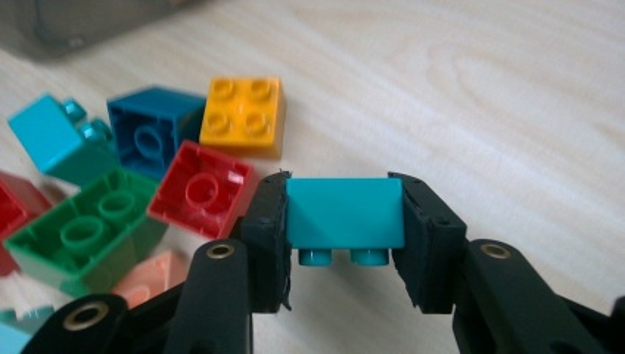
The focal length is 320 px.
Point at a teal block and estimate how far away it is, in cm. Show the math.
Location: (344, 210)
Opposite edges: (344, 179), (344, 248)
Span in the image = 248 − 179 = 69 px
Actual span ≈ 1.9 cm
Distance = focal length × actual span / span in the image = 320 × 1.9 / 69 = 8.8 cm
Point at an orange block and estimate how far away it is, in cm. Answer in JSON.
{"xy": [159, 273], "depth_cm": 12.6}
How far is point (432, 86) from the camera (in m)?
0.154
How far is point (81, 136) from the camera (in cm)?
12.4
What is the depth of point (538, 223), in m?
0.131
